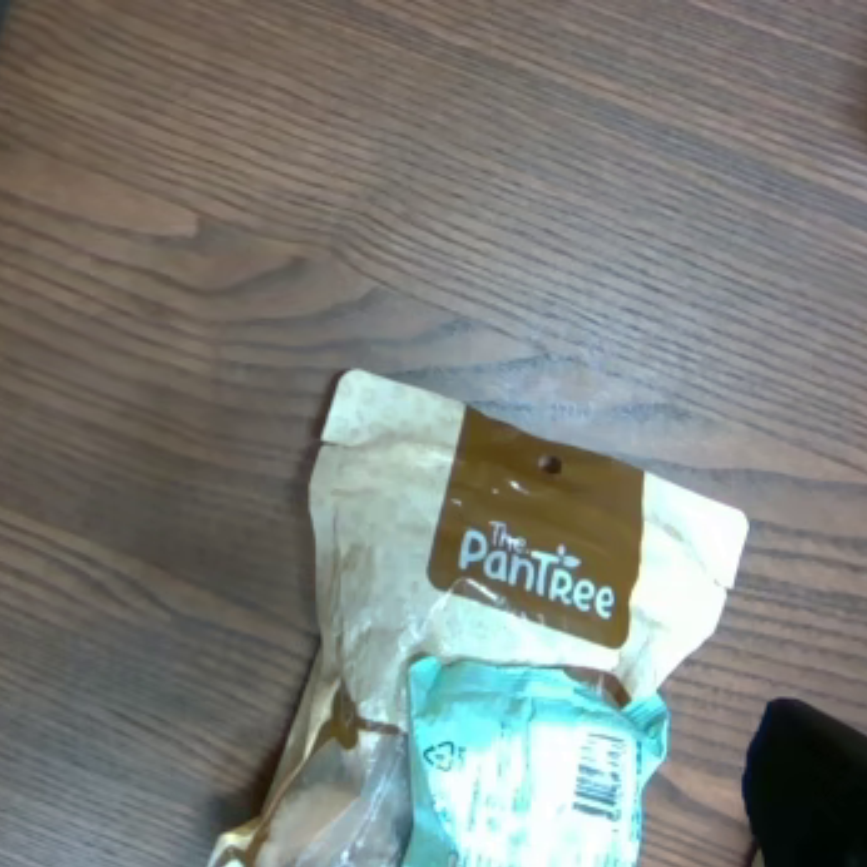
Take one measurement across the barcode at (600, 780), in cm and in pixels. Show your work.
Real size ~ 2.3 cm
Edge pixels: (595, 815), (608, 736)
Size in pixels = sqrt((608 - 595)**2 + (815 - 736)**2) = 80 px
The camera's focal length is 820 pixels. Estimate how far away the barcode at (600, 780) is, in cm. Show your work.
Depth = focal length * real size / size in pixels = 820 * 2.3 / 80 = 23.6 cm
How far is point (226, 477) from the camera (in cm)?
29.0
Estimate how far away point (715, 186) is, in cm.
28.5
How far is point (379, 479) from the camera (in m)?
0.263
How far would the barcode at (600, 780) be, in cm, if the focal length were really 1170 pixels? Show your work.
Depth = focal length * real size / size in pixels = 1170 * 2.3 / 80 = 33.6 cm
